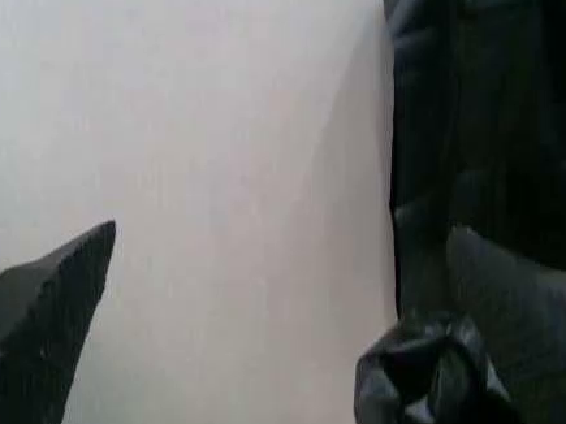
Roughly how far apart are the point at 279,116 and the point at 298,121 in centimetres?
2.2

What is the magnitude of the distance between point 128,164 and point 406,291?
1.064 feet

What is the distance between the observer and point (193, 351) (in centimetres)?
52.5

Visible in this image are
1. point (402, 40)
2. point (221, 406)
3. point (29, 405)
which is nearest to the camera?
point (29, 405)

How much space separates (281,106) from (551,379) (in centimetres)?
40.4

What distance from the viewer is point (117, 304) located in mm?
506

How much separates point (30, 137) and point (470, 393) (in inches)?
18.74

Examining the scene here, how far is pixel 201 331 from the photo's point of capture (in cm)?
51.9

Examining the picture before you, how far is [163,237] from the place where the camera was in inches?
19.37

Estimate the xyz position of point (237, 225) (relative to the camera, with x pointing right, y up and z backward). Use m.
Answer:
(-0.054, -0.013, -0.495)

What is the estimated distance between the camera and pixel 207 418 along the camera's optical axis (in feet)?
1.792

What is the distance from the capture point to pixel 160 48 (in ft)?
1.478

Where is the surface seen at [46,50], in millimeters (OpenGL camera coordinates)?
(-257, 132, -443)

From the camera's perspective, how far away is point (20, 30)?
1.434 feet

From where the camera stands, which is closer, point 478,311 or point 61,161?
point 478,311

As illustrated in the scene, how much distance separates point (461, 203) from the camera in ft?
1.556

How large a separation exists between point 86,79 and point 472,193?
0.432m

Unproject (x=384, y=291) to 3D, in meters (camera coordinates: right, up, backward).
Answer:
(0.123, -0.074, -0.526)

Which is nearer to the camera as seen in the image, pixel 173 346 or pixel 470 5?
pixel 470 5

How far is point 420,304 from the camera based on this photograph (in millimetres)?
468

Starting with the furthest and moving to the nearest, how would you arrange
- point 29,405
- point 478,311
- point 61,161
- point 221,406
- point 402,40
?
point 221,406 → point 61,161 → point 402,40 → point 478,311 → point 29,405

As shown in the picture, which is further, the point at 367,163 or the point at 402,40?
the point at 367,163

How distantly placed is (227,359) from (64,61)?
324mm
